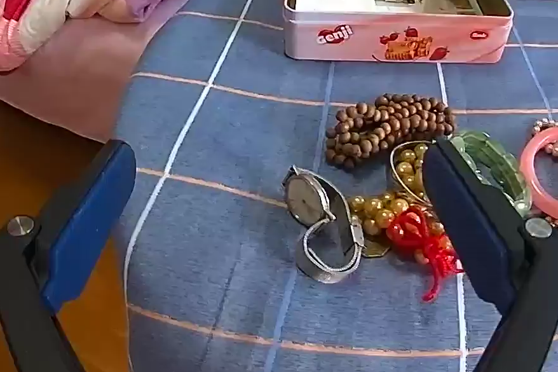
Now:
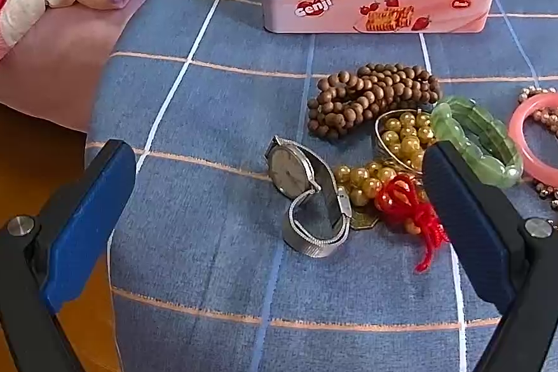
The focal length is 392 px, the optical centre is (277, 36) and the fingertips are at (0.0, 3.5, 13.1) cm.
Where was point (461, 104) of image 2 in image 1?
[475, 137]
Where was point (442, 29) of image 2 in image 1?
[459, 59]
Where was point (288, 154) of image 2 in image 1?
[305, 183]
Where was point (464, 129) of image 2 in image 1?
[477, 162]
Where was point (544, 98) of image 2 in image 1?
[556, 132]
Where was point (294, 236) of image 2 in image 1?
[307, 262]
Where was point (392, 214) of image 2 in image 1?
[402, 244]
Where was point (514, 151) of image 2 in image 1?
[524, 184]
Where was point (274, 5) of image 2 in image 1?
[296, 32]
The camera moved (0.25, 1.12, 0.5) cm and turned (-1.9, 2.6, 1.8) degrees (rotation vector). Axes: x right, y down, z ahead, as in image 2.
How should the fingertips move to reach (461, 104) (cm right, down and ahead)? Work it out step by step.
In image 1: (475, 137)
Lens distortion: too large to triangulate
Estimated depth ≈ 22.8 cm
Right of the camera ≈ 11.7 cm
Down from the camera ≈ 4.3 cm
From the fingertips = (right, down, depth) - fingertips = (11.7, 4.3, 22.8) - (0.0, 3.5, 13.1) = (11.7, 0.8, 9.7) cm
Between the fingers? no
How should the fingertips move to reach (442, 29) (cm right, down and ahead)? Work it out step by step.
In image 1: (459, 59)
Lens distortion: too large to triangulate
Estimated depth ≈ 31.1 cm
Right of the camera ≈ 13.9 cm
Down from the camera ≈ -0.6 cm
From the fingertips = (right, down, depth) - fingertips = (13.9, -0.6, 31.1) - (0.0, 3.5, 13.1) = (13.9, -4.1, 18.0) cm
Between the fingers? no
